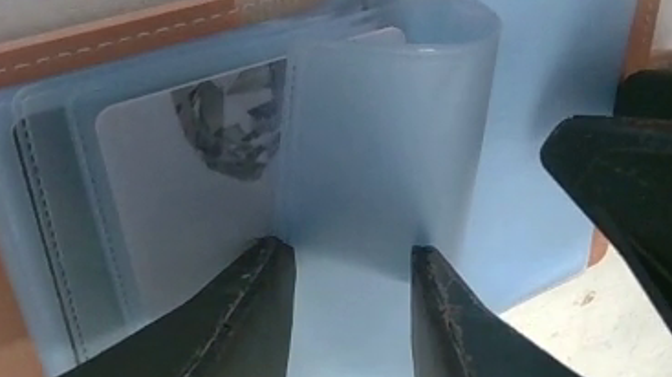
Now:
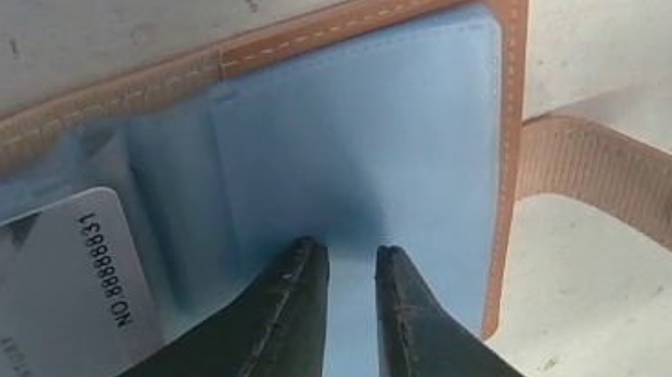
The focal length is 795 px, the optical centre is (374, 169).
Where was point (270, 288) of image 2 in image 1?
on the gripper
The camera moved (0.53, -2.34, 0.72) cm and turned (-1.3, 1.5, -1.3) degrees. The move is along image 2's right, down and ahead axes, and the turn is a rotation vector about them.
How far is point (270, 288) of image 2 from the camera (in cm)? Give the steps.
In image 1: it moves with the camera, so can't triangulate
Estimated depth: about 11.5 cm
